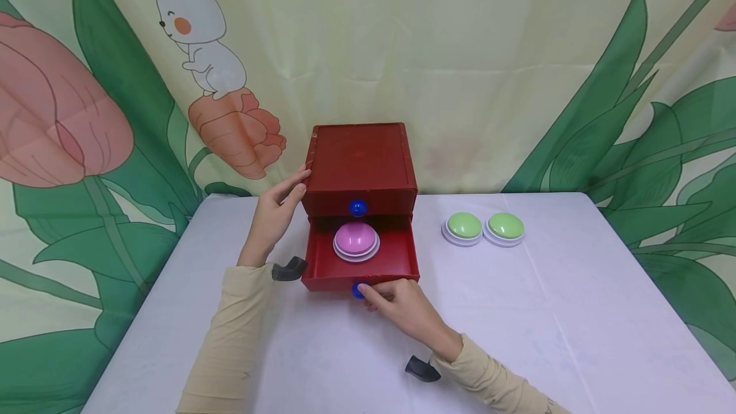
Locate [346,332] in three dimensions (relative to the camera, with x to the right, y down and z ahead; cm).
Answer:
(-3.2, 24.9, 48.2)

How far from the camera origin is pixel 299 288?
0.54 meters

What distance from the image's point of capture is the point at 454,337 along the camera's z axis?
0.35 m

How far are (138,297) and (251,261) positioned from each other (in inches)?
14.83

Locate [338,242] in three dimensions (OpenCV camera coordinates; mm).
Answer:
(-46, 71, 485)

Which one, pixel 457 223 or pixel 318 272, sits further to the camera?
pixel 457 223

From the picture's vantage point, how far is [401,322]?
1.192 feet

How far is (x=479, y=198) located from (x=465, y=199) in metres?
0.04

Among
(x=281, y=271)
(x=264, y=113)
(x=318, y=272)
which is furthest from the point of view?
(x=264, y=113)

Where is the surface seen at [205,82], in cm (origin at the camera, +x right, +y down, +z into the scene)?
(-28.8, -25.0, 48.6)

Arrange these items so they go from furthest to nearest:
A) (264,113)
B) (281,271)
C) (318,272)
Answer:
(264,113)
(318,272)
(281,271)

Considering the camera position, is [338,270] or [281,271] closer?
[281,271]

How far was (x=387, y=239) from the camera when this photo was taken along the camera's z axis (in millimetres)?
520

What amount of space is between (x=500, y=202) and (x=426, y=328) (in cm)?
45.6

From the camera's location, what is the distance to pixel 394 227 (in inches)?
20.76

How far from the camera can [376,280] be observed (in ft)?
1.37

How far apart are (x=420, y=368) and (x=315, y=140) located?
0.45 meters

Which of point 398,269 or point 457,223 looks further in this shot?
point 457,223

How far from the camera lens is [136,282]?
0.56 metres

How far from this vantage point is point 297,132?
23.08 inches

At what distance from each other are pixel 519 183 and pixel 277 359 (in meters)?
0.70

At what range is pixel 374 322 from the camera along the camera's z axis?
49.4 cm

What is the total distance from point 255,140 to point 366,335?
0.53 metres
